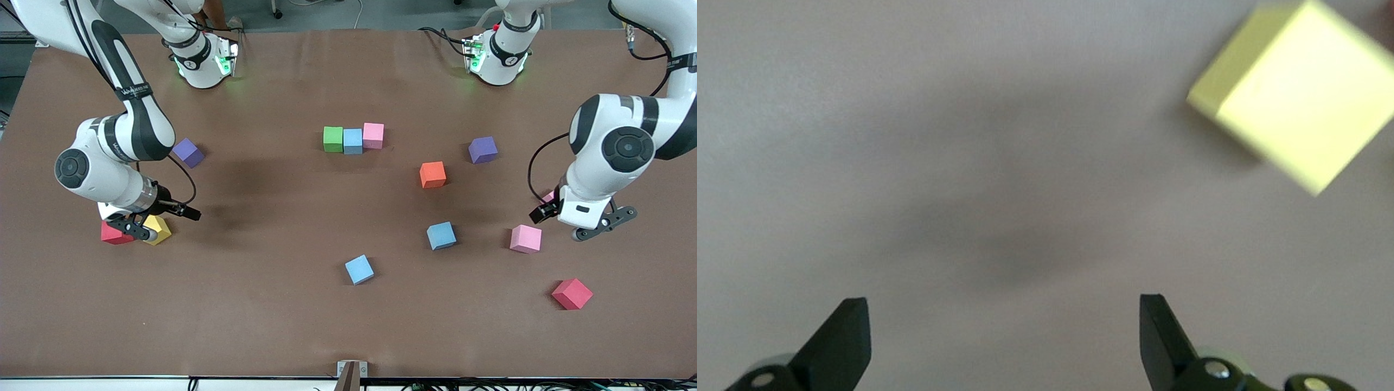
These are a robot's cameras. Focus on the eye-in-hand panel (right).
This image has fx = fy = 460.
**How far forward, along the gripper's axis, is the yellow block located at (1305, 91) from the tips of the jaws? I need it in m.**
0.039 m

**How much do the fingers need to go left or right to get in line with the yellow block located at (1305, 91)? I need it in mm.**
right by 127 mm

